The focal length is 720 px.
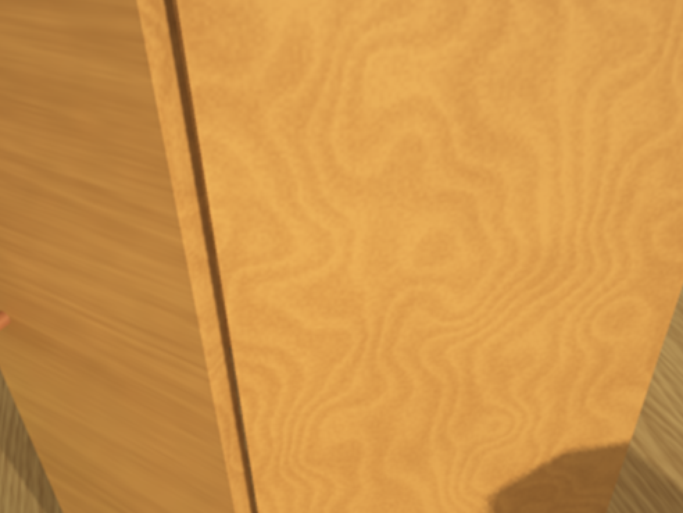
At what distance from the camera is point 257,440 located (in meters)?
0.308

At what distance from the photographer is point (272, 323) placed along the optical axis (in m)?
0.273

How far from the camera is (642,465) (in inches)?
24.06

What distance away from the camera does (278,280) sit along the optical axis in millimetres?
262

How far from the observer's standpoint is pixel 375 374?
0.301m

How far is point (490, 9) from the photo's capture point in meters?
0.224

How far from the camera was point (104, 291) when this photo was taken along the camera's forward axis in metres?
0.288

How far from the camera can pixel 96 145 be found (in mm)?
240

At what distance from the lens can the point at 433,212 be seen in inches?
10.27

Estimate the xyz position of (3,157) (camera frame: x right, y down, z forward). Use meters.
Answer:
(-0.133, -0.039, 0.275)
